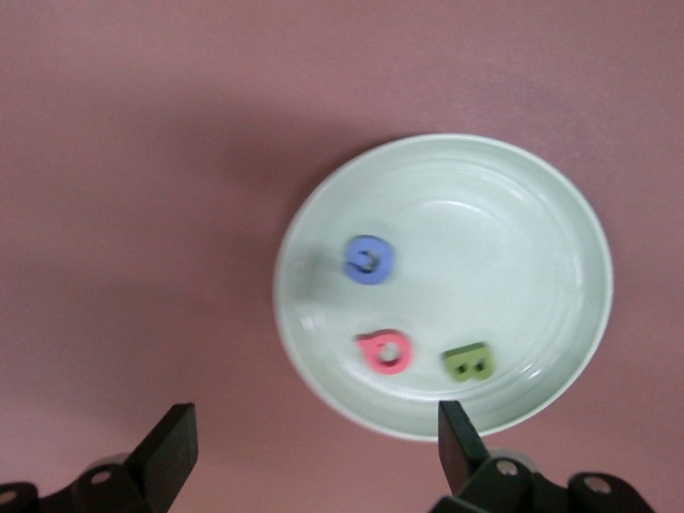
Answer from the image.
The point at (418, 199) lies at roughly 25.3 centimeters from the camera.
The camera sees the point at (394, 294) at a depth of 27.2 centimeters.
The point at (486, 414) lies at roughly 27.4 centimeters from the camera.
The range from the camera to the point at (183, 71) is 24.7 centimeters.
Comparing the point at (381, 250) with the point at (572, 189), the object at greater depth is the point at (381, 250).
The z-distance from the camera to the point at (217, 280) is 28.4 centimeters.
